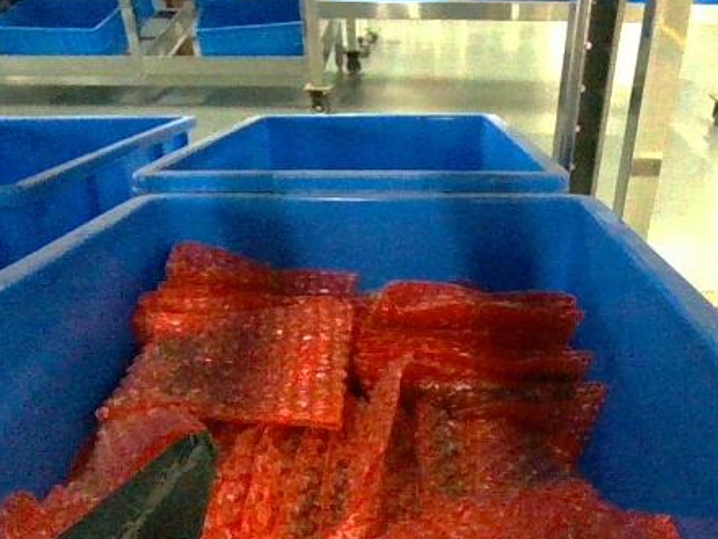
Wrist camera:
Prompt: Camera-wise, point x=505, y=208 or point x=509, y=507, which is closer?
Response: point x=509, y=507

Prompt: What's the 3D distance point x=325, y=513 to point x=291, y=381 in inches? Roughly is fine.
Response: ~4 in

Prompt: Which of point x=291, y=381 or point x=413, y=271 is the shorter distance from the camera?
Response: point x=291, y=381

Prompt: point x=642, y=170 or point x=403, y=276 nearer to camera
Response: point x=403, y=276

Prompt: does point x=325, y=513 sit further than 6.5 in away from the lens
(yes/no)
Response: yes

